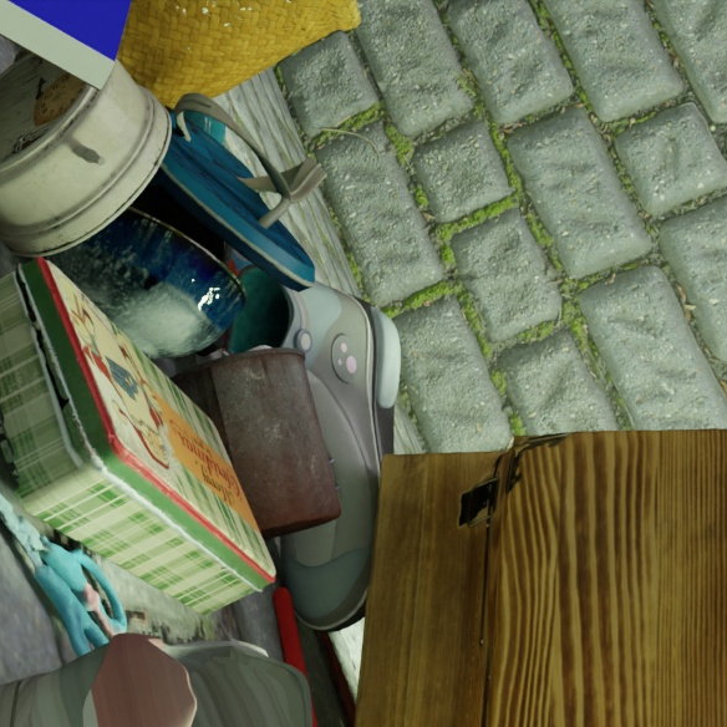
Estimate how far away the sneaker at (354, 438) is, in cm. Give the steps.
Edges: (333, 287), (302, 622)
Actual size parallel to the image plane ≈ 23.9 cm
Apparent size = √((333 − 302)² + (622 − 287)²) = 336 px
Focal length ≈ 1140 px
Distance = focal length × actual size ÷ apparent size = 1140 × 23.9 ÷ 336 = 81.1 cm
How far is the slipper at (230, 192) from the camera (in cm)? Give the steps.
Edges: (159, 174), (315, 268)
Actual size parallel to the image plane ≈ 11.6 cm
Apparent size = √((315 − 159)² + (268 − 174)²) = 182 px
Distance = focal length × actual size ÷ apparent size = 1140 × 11.6 ÷ 182 = 72.7 cm
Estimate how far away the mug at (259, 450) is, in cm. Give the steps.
Edges: (233, 354), (281, 536)
Actual size parallel to the image plane ≈ 11.8 cm
Apparent size = √((281 − 233)² + (536 − 354)²) = 188 px
Distance = focal length × actual size ÷ apparent size = 1140 × 11.8 ÷ 188 = 71.6 cm
